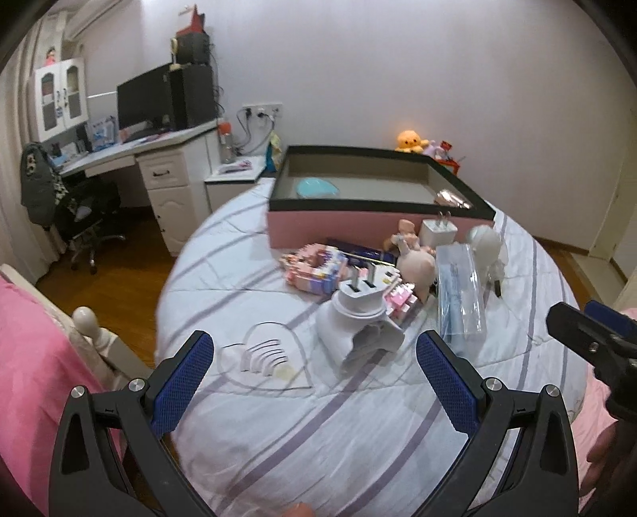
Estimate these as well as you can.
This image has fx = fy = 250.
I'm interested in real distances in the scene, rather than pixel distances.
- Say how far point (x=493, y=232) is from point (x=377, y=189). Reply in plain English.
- Roughly 9.0 inches.
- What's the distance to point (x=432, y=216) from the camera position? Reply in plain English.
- Depth: 9.7 inches.
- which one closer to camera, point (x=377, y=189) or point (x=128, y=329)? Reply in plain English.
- Point (x=377, y=189) is closer to the camera.
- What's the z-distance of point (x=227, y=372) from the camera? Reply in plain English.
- The depth is 6.2 inches.
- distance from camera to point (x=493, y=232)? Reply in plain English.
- Point (x=493, y=232) sits about 8.0 inches away.
